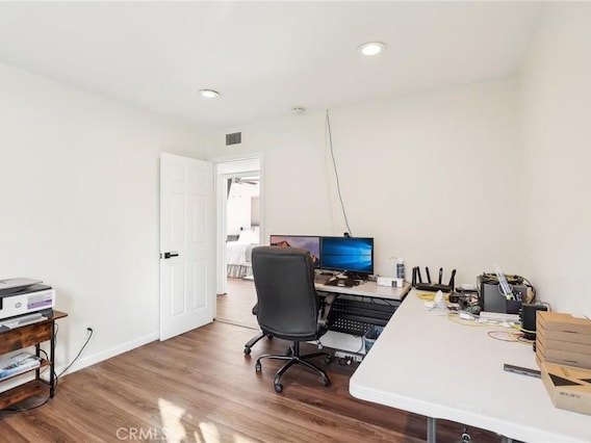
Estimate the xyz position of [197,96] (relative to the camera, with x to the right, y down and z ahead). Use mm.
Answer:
(-938, -1194, 2956)

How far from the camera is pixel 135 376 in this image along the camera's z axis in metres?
2.60

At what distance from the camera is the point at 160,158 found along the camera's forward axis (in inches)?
134

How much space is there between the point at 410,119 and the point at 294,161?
125cm

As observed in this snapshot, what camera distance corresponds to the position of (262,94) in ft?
9.55

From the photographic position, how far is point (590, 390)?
0.94m

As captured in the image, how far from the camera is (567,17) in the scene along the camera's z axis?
1437mm

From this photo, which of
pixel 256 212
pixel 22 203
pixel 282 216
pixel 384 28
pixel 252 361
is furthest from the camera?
pixel 256 212

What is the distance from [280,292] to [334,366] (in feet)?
3.19

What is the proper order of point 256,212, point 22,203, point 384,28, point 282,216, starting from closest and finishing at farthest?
point 384,28 → point 22,203 → point 282,216 → point 256,212

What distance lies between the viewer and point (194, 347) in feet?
10.6

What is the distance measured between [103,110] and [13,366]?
87.3 inches

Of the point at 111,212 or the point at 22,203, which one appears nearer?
the point at 22,203

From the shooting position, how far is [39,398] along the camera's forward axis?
2.26 meters

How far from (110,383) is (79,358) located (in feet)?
1.61

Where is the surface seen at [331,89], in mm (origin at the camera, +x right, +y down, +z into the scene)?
(318, -1179, 2832)

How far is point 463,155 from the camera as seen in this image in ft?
9.04

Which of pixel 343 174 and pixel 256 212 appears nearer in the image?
pixel 343 174

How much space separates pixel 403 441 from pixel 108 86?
11.3 ft

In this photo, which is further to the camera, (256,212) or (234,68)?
(256,212)

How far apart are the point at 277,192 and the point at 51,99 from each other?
2240 mm

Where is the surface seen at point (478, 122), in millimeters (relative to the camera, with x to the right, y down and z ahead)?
(1528, -834, 2703)

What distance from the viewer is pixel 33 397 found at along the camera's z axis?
2270 millimetres
